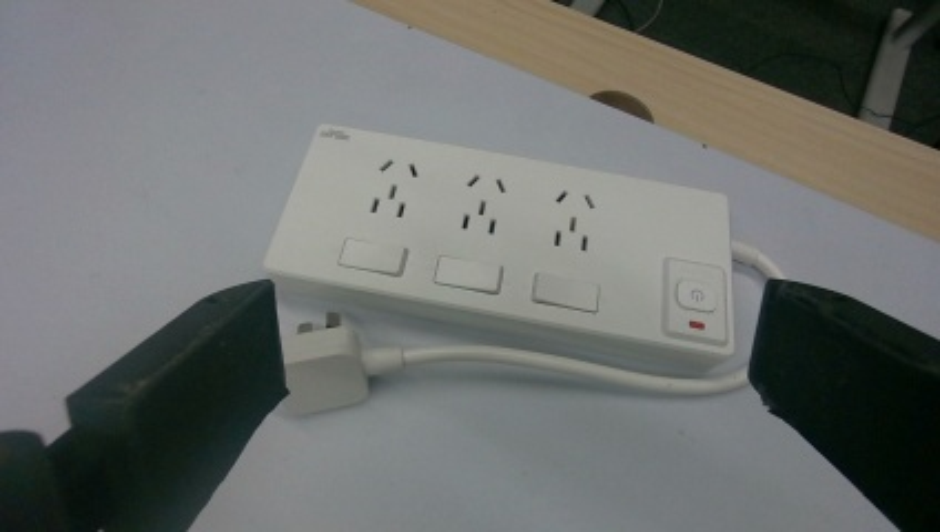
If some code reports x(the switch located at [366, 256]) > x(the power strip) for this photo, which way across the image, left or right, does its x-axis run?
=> left
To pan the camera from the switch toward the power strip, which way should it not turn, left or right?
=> left
